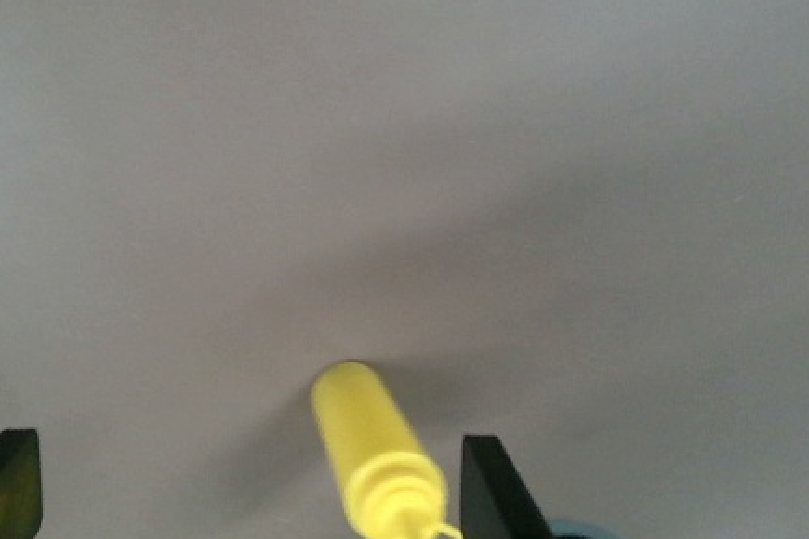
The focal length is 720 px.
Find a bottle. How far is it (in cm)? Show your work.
Location: (374, 458)
Edge pixels: (333, 477), (425, 448)
Apparent size = √((425 - 333)² + (477 - 448)²) = 96 px
Real size ≈ 4.9 cm
Depth = focal length × real size / apparent size = 720 × 4.9 / 96 = 36.8 cm
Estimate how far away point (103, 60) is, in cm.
43.2
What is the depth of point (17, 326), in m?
0.44
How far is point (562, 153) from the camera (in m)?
0.47
